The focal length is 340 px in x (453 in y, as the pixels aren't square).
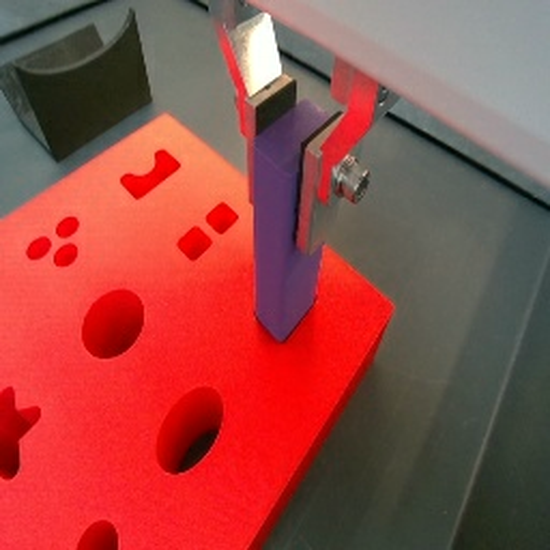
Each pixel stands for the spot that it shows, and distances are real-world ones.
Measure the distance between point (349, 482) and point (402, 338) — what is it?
92 mm

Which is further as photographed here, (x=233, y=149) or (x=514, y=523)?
(x=233, y=149)

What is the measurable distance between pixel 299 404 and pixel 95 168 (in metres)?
0.20

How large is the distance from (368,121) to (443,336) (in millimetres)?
202

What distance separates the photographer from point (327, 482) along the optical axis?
0.20m

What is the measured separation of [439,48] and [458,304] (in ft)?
0.80

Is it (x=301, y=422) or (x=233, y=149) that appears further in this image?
(x=233, y=149)

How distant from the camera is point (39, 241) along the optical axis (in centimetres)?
22.5

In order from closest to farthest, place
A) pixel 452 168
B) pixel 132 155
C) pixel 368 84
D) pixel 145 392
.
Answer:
pixel 368 84, pixel 145 392, pixel 132 155, pixel 452 168

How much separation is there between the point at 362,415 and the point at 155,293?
146 millimetres

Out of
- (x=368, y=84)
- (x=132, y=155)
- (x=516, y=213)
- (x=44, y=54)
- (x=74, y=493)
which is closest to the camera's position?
(x=368, y=84)

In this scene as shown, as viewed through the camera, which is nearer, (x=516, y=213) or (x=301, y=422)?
(x=301, y=422)

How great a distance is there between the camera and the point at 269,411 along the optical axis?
6.81 inches

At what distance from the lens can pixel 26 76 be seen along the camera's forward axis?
0.950ft

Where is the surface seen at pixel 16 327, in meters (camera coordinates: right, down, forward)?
(-0.146, 0.022, 0.192)

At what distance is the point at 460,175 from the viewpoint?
33.9 centimetres

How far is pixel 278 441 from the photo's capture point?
16.6 cm

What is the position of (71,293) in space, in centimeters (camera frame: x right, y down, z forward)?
(-12.0, 0.7, 20.4)

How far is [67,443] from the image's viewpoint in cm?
16.3

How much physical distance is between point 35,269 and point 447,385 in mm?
281

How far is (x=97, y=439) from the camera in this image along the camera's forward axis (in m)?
0.16

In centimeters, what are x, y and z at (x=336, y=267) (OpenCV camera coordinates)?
(4.4, -0.5, 21.8)

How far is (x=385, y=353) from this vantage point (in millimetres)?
245
